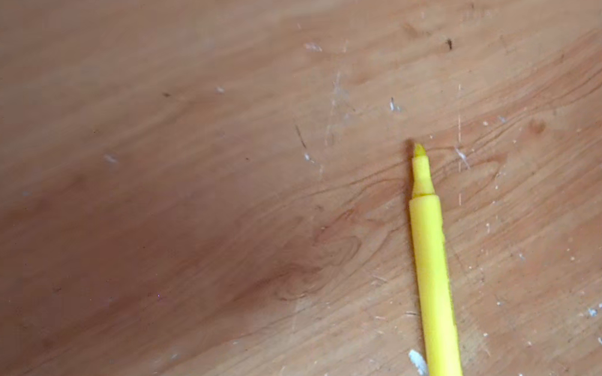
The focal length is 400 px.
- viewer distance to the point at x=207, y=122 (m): 0.207
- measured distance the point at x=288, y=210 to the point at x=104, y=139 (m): 0.089
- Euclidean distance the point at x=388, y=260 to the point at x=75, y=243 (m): 0.141
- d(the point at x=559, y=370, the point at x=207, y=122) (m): 0.207
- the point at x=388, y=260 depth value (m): 0.190
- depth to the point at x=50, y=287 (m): 0.188
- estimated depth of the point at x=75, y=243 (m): 0.193
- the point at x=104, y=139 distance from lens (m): 0.205
